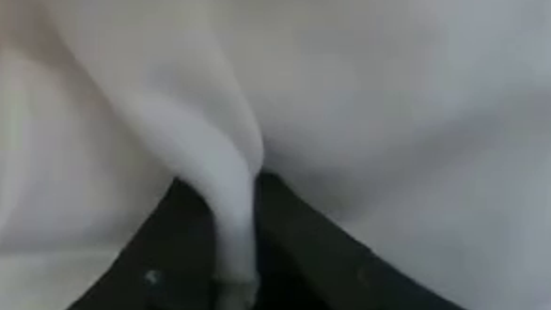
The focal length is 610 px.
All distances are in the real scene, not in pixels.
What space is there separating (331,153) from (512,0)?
4.3 centimetres

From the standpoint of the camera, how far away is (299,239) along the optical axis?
0.082m

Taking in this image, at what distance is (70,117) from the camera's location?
0.359ft

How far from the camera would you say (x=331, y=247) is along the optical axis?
0.262 ft

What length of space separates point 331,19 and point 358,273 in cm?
5.7

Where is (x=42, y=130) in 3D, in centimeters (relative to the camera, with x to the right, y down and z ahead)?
(-4.3, -0.4, 10.8)

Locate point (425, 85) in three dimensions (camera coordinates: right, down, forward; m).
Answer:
(0.026, -0.013, 0.112)

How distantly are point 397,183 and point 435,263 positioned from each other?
15 millimetres

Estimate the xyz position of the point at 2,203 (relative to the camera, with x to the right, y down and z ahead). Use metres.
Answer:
(-0.050, 0.009, 0.107)

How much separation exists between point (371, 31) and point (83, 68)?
5.4 centimetres

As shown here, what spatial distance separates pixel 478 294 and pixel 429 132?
29mm

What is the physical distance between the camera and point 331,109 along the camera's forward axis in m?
0.112

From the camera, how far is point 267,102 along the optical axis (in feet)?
0.368

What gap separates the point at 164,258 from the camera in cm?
7.3

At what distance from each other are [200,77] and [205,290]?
0.052 m

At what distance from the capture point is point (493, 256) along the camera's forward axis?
113 millimetres

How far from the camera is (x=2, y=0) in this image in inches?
4.44

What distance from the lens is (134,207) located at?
0.359ft
